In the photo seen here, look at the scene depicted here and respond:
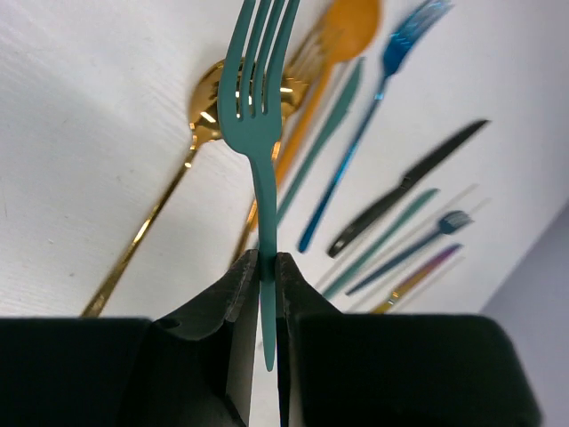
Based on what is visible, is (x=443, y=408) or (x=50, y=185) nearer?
(x=443, y=408)

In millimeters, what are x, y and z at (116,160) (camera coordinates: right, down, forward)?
(-92, -32, 193)

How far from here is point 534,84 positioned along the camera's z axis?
1.202 ft

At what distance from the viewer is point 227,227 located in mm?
250

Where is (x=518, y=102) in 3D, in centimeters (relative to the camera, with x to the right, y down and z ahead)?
(25.4, -12.4, 36.7)

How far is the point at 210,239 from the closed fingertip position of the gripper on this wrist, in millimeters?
108

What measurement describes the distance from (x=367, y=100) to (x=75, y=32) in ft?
0.629

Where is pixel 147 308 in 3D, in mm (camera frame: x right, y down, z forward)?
(-95, 63, 245)

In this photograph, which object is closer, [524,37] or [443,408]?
[443,408]

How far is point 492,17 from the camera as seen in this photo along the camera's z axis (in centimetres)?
29.2

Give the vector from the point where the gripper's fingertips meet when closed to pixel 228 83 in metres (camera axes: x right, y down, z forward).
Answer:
(-0.012, -0.062, -0.034)

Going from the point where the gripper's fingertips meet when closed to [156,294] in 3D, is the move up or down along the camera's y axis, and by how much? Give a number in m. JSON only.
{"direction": "down", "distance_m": 0.037}

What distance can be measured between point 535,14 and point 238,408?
40.8 cm

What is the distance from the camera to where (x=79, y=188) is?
0.189 metres

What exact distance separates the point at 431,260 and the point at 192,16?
0.364 meters

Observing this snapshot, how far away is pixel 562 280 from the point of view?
560mm

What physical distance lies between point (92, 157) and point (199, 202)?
6.9cm

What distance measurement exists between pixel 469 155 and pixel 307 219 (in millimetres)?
205

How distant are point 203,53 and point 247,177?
8.2 cm

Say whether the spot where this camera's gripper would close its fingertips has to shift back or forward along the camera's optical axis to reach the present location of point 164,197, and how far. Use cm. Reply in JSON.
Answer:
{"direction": "forward", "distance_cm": 6.7}

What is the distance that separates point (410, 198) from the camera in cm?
34.3

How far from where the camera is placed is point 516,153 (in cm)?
41.0

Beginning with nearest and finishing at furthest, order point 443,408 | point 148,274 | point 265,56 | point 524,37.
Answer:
point 443,408
point 265,56
point 148,274
point 524,37

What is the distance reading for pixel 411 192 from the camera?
1.115ft

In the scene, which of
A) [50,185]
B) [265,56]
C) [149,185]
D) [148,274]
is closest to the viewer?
[265,56]

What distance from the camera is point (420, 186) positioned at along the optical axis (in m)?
0.342

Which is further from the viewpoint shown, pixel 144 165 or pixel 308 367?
pixel 144 165
